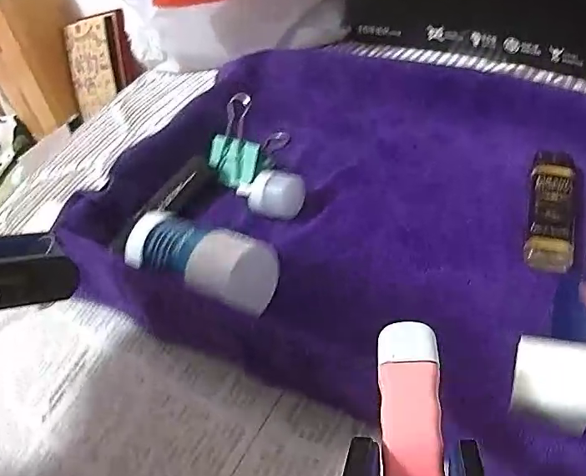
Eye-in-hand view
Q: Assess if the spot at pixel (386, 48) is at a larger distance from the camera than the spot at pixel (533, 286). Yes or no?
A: Yes.
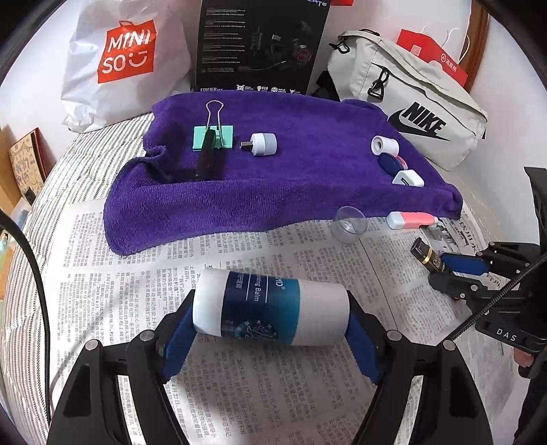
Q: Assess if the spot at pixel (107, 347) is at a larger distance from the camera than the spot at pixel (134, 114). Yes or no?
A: No.
